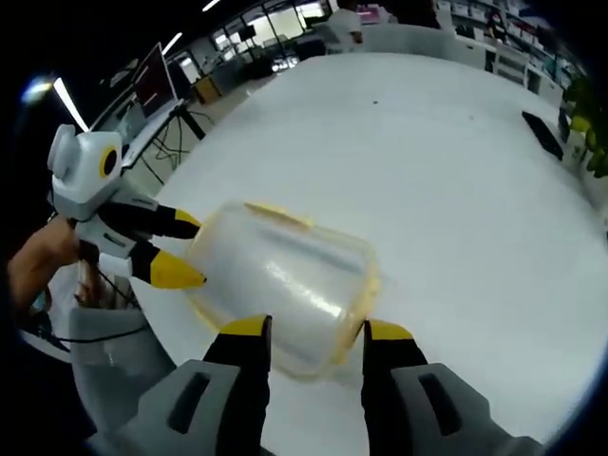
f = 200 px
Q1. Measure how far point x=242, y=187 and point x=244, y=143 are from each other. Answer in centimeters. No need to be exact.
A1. Approx. 15 cm

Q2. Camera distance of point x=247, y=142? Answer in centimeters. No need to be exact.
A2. Approx. 40 cm

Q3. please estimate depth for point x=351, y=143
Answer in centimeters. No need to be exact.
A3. Approx. 30 cm

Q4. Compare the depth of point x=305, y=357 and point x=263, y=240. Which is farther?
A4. Point x=263, y=240

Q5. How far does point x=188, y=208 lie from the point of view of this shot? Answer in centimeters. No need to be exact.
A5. Approx. 35 cm

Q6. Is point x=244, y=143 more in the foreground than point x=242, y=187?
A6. Nope

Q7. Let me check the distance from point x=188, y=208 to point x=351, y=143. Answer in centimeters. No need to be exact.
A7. Approx. 33 cm

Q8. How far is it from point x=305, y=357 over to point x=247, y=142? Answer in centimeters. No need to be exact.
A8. Approx. 42 cm

